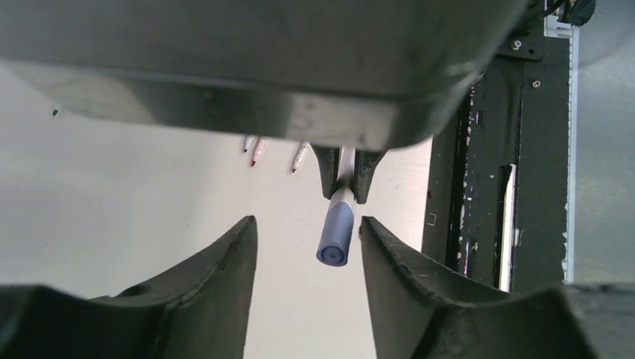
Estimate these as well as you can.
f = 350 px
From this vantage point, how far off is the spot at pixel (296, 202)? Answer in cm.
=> 38.8 cm
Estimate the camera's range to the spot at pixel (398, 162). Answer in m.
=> 0.402 m
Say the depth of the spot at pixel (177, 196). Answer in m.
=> 0.386 m
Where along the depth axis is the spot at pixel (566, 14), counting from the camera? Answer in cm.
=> 44.0 cm
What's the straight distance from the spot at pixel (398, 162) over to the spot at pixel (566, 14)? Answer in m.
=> 0.294 m
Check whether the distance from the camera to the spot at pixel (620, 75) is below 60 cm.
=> yes
